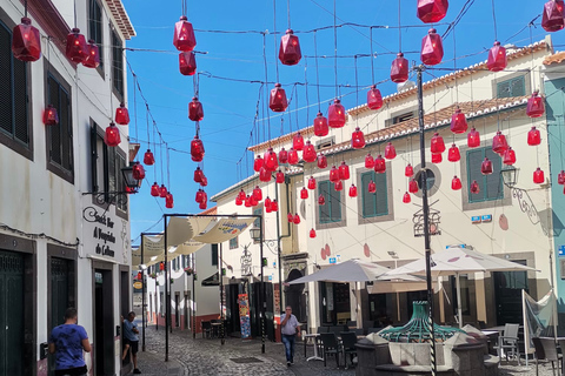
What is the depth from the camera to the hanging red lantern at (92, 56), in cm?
869.5
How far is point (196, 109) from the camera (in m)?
10.62
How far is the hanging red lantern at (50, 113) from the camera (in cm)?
1031.6
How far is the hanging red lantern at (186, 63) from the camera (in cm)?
891.4
